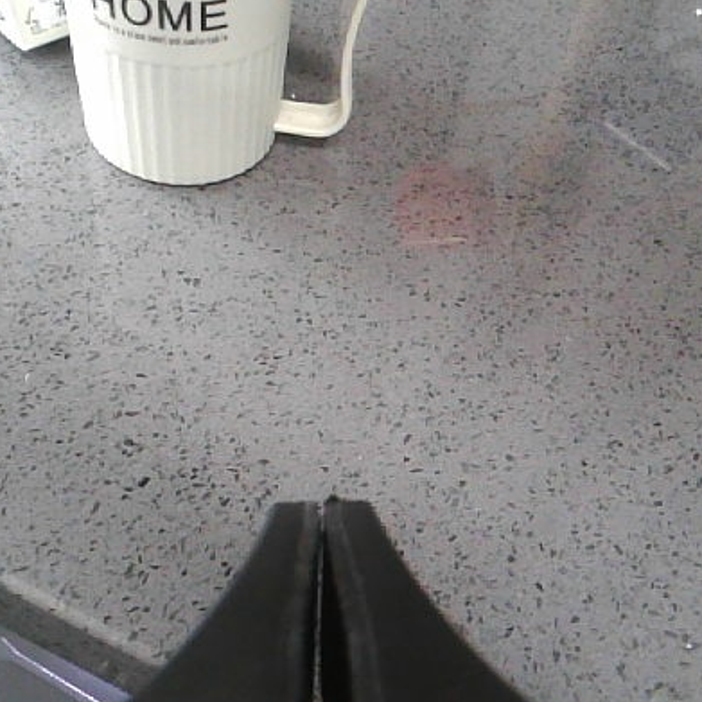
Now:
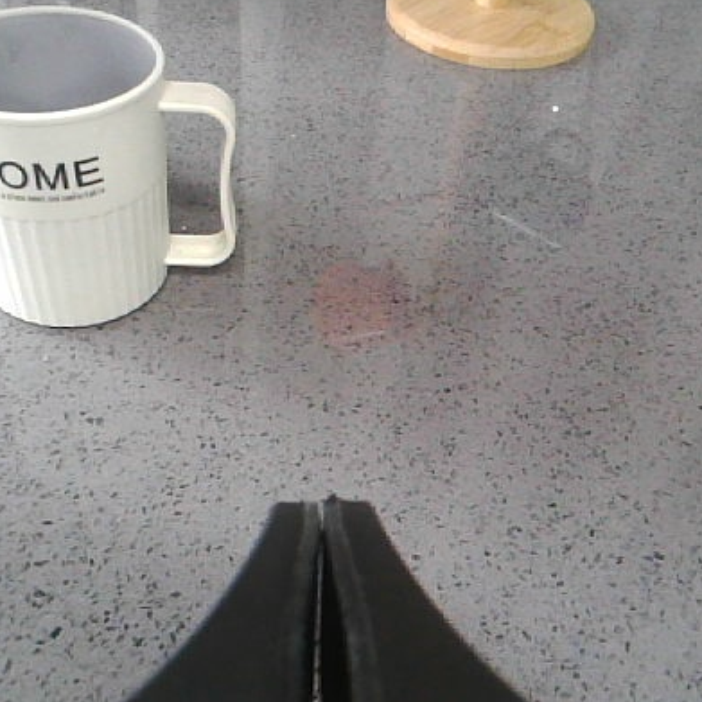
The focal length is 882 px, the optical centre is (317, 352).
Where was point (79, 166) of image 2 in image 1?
[206, 7]
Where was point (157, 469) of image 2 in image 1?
[251, 337]
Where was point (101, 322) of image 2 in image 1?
[204, 182]
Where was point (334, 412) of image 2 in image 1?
[436, 302]
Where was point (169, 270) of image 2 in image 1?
[277, 137]
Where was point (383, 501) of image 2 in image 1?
[479, 398]
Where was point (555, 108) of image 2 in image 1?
[699, 11]
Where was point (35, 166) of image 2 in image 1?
[160, 2]
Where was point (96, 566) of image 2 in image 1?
[186, 423]
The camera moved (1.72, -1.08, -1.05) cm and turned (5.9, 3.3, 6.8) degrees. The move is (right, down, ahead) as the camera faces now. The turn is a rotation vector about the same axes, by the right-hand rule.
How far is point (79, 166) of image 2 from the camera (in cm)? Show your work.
Match in image 1: (206, 7)
Lens distortion: small
Corrected for the turn = (206, 7) rotated by (-5.9, -3.3, -6.8) degrees = (125, 123)
Shift in x = 125 - 79 = 46 px
Pixels from centre = 125 - 317 = -192 px
Depth = (focal length · move right - pixels from centre · move ahead) / shift = (882 · 1.72 - (-192) · (-1.05)) / 46 = (1517.04 - 201.6) / 46 = 1315.44 / 46 = 28.6 cm
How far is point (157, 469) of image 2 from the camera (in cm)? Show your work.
Match in image 1: (251, 337)
Lens distortion: small
Corrected for the turn = (251, 337) rotated by (-5.9, -3.3, -6.8) degrees = (203, 439)
Shift in x = 203 - 157 = 46 px
Pixels from centre = 203 - 317 = -114 px
Depth = (focal length · move right - pixels from centre · move ahead) / shift = (882 · 1.72 - (-114) · (-1.05)) / 46 = (1517.04 - 119.7) / 46 = 1397.34 / 46 = 30.4 cm
